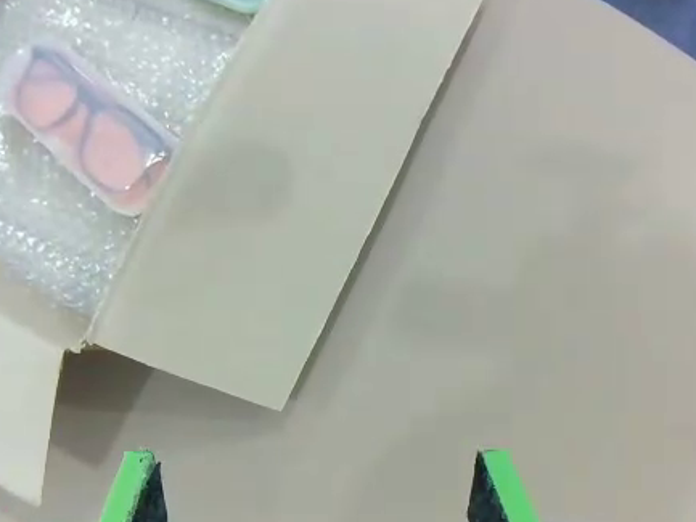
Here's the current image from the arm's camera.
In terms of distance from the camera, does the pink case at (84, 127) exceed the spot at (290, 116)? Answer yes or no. yes
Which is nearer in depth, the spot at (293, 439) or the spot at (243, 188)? spot at (243, 188)
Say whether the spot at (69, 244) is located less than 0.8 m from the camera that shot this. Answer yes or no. yes
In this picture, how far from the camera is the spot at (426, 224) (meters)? 0.386
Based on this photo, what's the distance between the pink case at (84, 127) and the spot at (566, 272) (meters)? 0.351
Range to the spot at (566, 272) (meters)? 0.386
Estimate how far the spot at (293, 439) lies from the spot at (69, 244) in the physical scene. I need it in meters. 0.199
